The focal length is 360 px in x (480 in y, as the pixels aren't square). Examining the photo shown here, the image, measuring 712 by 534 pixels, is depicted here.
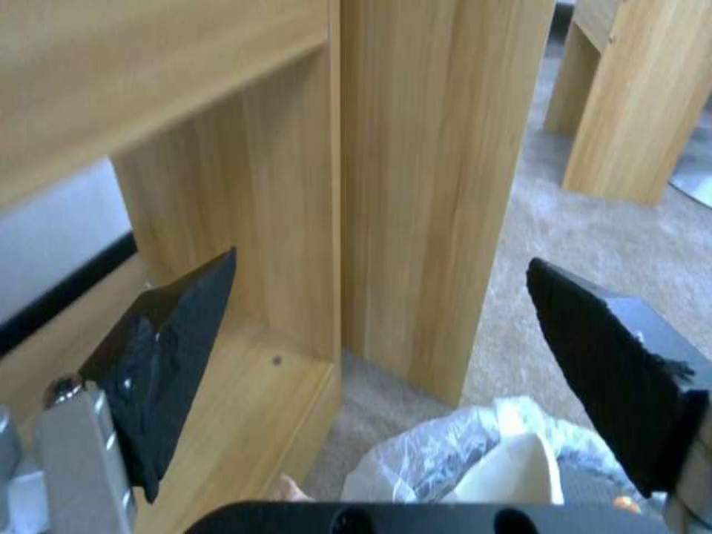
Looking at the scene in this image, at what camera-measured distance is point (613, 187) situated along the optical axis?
930mm

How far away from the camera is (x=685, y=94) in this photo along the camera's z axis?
799mm

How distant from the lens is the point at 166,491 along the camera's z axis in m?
0.356

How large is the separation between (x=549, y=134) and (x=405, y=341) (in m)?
0.988

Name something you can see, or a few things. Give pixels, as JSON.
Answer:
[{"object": "bag", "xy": [445, 453]}]

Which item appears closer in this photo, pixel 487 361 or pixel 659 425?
pixel 659 425

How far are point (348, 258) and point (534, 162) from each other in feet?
2.699

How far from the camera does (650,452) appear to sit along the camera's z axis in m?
0.076

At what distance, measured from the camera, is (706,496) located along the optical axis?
0.223 ft

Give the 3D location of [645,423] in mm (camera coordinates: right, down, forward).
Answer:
(63, 25, 77)

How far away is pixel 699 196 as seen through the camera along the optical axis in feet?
3.080

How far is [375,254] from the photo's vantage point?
0.502 metres

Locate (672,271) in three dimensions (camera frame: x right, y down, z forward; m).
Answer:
(0.690, 0.004, 0.772)

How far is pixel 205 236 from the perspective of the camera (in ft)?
1.592

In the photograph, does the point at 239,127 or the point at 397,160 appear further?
the point at 397,160

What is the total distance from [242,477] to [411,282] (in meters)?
0.274

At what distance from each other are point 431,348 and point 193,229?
1.168ft

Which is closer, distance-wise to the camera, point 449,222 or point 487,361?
point 449,222
